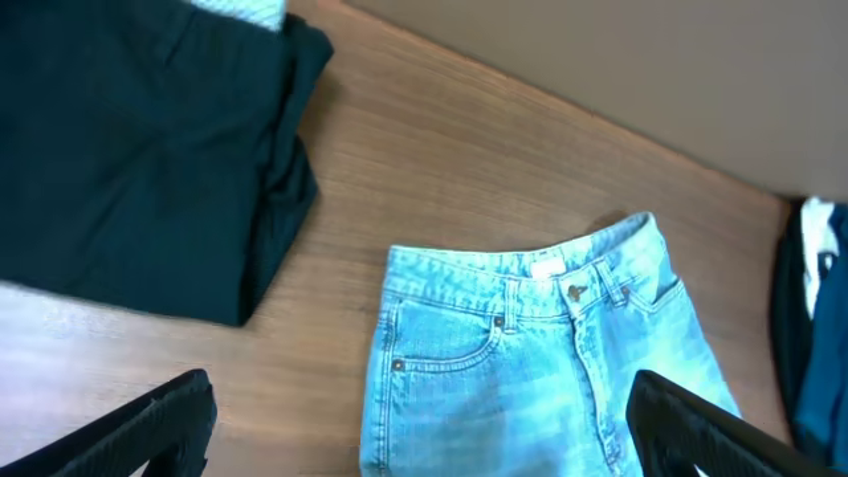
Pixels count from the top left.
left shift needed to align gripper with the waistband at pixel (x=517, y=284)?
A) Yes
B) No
B

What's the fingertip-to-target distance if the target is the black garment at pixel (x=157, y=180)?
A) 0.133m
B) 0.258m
B

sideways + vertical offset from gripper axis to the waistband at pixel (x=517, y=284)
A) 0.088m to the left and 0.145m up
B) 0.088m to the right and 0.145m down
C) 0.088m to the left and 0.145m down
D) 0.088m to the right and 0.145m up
B

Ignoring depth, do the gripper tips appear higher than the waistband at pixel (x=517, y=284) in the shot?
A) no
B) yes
A

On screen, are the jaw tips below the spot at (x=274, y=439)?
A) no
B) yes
A

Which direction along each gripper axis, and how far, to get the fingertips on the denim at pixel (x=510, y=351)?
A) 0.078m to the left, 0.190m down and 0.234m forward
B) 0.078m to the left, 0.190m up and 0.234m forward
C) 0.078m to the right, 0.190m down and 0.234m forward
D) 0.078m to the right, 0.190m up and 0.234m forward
C

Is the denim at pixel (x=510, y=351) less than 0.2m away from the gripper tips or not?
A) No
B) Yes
A

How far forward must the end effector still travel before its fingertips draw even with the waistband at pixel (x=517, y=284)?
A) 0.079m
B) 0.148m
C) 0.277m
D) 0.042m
C

